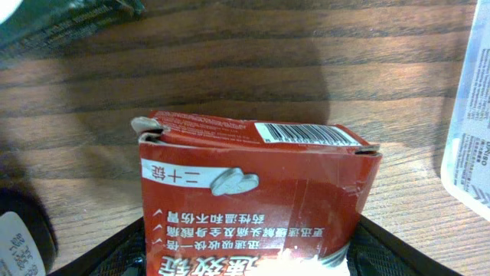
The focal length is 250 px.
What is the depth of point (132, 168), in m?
0.10
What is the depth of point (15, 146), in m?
0.10
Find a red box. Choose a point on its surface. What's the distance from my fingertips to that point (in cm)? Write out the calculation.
Where the fingertips would meet: pixel (244, 226), depth ~ 9.5 cm
Red box: pixel (256, 185), depth ~ 6.6 cm
Forward = object depth - fingertip depth = 6.6 - 9.5 = -2.9 cm
Right of the fingertips ~ 0.3 cm
Down from the fingertips ~ -2.1 cm
Straight-line distance = sqrt(forward**2 + right**2 + down**2) = sqrt((-2.9)**2 + 0.3**2 + (-2.1)**2) = 3.6 cm
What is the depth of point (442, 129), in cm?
11.1
